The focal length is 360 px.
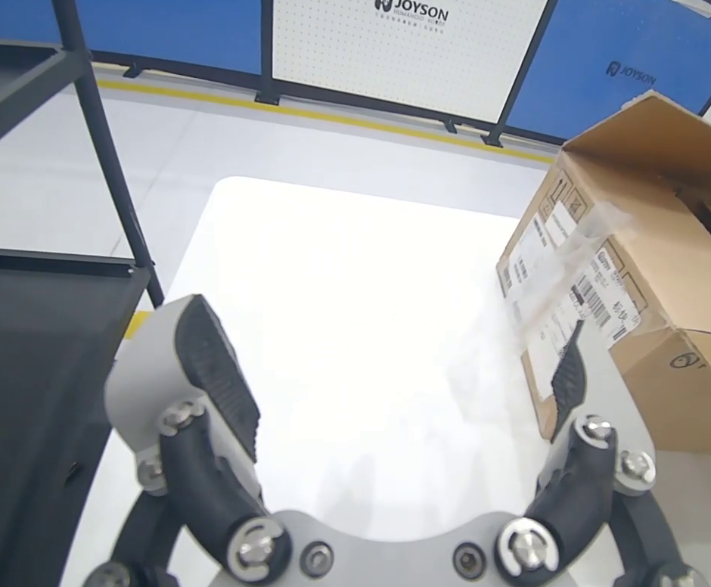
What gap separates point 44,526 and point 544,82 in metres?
2.816

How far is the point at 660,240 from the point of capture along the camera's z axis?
0.244 meters

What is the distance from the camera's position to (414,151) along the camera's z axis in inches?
82.91

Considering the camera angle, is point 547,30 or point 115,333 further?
point 547,30

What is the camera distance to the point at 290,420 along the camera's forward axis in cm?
28.7

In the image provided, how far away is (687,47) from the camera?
193.6cm

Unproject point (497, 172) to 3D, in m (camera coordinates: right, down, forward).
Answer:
(0.859, -0.741, 2.139)

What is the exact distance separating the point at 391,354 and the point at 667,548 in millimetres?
284

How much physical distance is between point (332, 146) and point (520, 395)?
6.185 feet

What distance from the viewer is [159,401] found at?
77mm

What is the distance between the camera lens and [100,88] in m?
1.978

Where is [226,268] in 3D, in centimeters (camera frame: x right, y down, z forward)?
(-13.2, -2.6, 38.6)

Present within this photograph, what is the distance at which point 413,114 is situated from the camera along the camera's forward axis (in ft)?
7.573

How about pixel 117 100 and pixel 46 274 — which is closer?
pixel 46 274

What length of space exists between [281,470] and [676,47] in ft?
10.213

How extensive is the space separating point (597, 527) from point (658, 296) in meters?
0.201

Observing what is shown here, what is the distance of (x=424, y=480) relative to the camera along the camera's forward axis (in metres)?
0.268

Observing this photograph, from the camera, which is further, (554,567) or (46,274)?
(46,274)

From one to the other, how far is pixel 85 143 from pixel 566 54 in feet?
8.440

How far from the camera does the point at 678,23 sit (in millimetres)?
1847

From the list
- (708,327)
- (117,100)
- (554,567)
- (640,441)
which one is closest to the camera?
(554,567)

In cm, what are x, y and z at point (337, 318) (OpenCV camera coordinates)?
(-1.7, 2.4, 36.5)

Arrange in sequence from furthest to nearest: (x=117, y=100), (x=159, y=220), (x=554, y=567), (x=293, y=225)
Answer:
1. (x=117, y=100)
2. (x=159, y=220)
3. (x=293, y=225)
4. (x=554, y=567)
